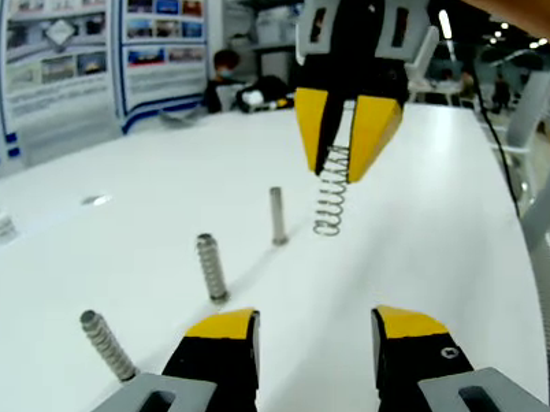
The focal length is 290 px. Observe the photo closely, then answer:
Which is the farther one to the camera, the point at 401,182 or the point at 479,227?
the point at 401,182

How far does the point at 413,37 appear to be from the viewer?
115 mm

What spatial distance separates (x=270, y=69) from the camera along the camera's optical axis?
3.054 m

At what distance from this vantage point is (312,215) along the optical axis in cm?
33.8

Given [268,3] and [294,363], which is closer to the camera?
[294,363]

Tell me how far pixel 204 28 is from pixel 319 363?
2.909m

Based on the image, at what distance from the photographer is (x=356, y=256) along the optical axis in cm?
25.6

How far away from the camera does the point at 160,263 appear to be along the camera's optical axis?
0.876 ft

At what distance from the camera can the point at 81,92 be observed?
1627mm

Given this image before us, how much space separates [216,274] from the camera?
0.209m

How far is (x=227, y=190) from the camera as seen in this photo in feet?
1.395

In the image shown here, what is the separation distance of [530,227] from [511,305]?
6.01 inches

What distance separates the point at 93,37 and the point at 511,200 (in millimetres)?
2390

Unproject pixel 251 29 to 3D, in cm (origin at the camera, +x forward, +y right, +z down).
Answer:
(285.6, -32.2, -197.7)

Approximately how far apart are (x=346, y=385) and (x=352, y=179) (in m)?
0.118

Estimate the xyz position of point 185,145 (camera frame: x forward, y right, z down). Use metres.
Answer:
(0.747, -0.244, -0.156)
